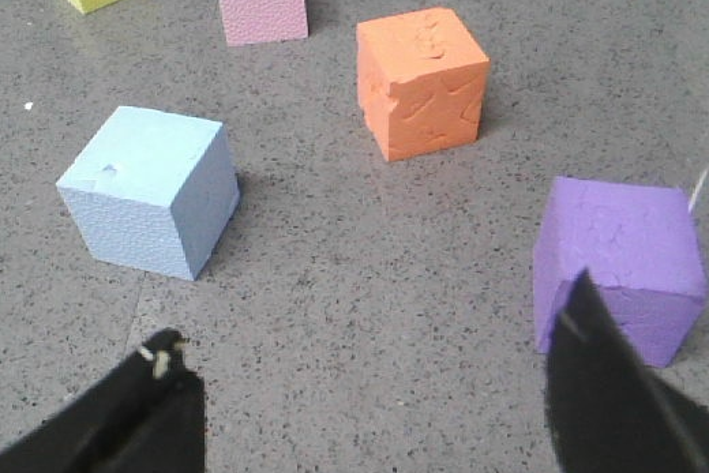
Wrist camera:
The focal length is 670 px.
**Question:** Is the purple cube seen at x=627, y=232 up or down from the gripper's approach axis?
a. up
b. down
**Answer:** b.

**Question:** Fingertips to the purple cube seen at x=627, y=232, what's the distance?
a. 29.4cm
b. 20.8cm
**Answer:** b.

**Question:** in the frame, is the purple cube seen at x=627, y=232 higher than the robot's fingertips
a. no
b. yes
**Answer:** b.

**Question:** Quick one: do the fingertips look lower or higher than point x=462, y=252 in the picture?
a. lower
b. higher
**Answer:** a.

